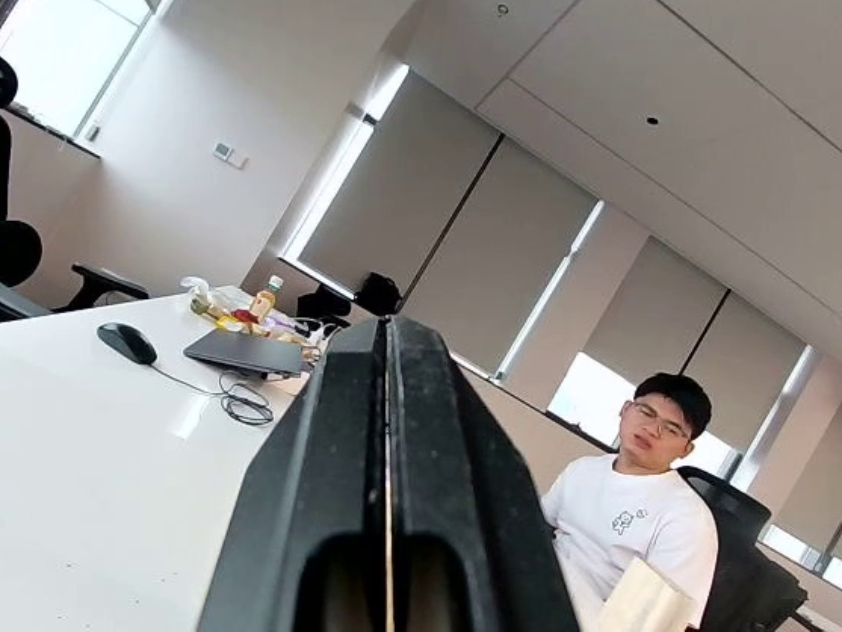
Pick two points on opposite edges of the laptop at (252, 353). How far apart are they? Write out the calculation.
Physical span ≈ 23.5 cm
Endpoints: (194, 343), (302, 363)
Span in the image = √((302 − 194)² + (363 − 343)²) = 110 px
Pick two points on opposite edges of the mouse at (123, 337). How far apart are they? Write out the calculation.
Physical span ≈ 9.5 cm
Endpoints: (104, 325), (155, 359)
Span in the image = √((155 − 104)² + (359 − 325)²) = 61 px
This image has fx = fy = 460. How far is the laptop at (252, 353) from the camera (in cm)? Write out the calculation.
Depth = focal length × physical span / span in the image = 460 × 23.5 / 110 = 98.3 cm
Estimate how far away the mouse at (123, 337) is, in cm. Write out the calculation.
Depth = focal length × physical span / span in the image = 460 × 9.5 / 61 = 71.6 cm
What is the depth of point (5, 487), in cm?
36.7
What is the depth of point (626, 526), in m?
1.187
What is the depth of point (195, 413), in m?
0.683
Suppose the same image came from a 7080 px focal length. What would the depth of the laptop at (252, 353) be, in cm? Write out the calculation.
Depth = focal length × physical span / span in the image = 7080 × 23.5 / 110 = 1512.5 cm
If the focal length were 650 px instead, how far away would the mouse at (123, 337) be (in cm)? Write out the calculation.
Depth = focal length × physical span / span in the image = 650 × 9.5 / 61 = 101.2 cm
